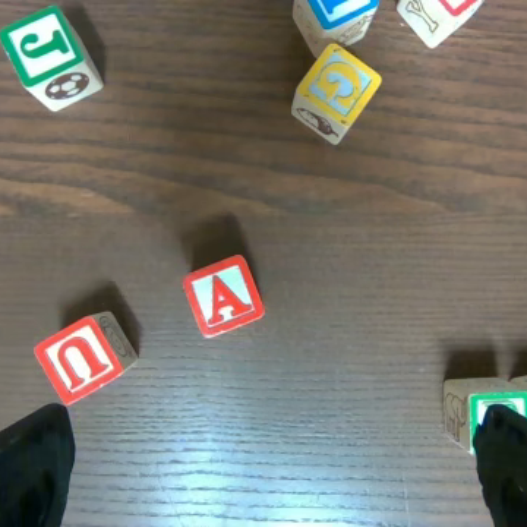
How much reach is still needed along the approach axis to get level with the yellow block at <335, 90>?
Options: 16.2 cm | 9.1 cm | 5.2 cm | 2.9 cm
16.2 cm
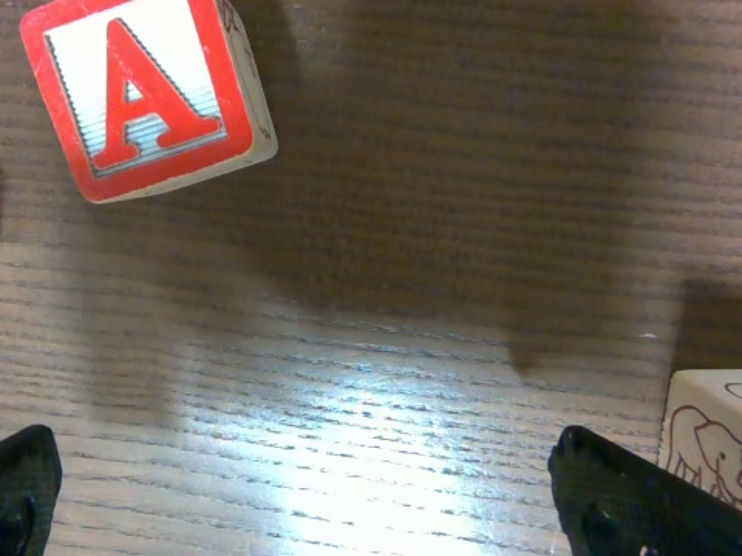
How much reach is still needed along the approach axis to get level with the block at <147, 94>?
1.0 cm
